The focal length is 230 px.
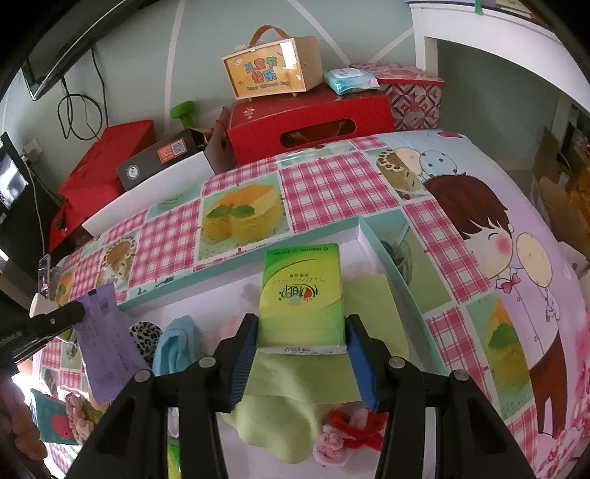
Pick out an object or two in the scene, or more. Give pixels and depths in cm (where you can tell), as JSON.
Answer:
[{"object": "green cloth", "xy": [295, 402], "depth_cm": 12.3}, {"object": "green tissue pack", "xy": [300, 298], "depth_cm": 11.9}, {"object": "light blue cloth", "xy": [177, 342]}]

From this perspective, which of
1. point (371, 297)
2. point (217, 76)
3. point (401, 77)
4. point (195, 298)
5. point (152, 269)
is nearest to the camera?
point (371, 297)

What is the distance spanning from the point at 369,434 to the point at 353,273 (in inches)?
5.32

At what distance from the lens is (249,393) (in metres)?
0.126

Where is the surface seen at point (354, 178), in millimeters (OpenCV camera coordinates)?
(71, -103, 270)

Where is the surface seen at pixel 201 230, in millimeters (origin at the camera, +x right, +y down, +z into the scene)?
(-129, -39, 278)

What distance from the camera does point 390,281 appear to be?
0.555 ft

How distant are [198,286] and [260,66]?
0.478 m

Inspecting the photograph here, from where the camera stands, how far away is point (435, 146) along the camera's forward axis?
27.5cm

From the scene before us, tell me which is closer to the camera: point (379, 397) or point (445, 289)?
point (379, 397)

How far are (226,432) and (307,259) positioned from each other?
0.155m

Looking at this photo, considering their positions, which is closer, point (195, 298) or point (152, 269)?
point (195, 298)

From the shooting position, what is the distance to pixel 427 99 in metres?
0.389

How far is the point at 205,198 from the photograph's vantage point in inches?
12.30

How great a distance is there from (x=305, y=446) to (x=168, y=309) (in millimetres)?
196

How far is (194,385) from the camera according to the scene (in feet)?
0.206

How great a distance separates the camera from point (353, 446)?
10.3 cm

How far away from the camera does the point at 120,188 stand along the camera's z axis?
36.4 centimetres
